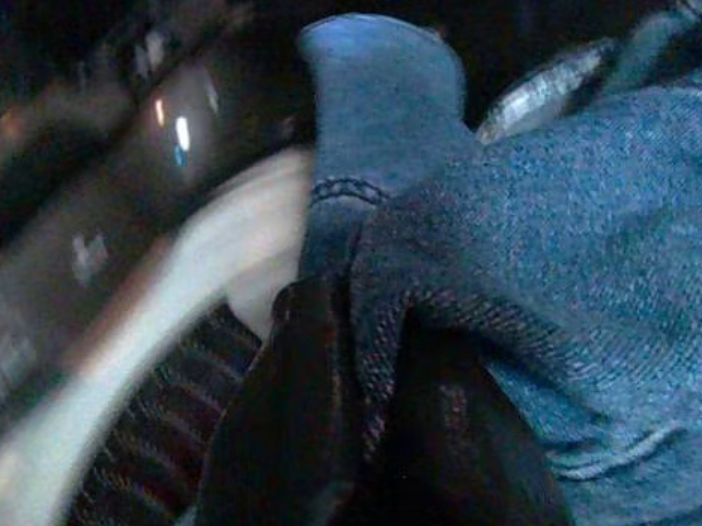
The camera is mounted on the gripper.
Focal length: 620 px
From the viewpoint of this photo, the point at 701,120 is 109 mm away.
A string stretched from the point at 644,101 to the point at 95,101 would measure 318 mm.
The estimated depth of the point at 549,226 from the camera is 86 mm.
The distance separating the point at 701,120 and the point at 591,298 is roughly 50 mm.
From the lens, the point at 529,175 is about 90 mm away.
Straight-line distance, the point at 549,226 to the point at 529,175: 9 mm.
Judging by eye, the point at 104,148 is 358 mm from the camera.
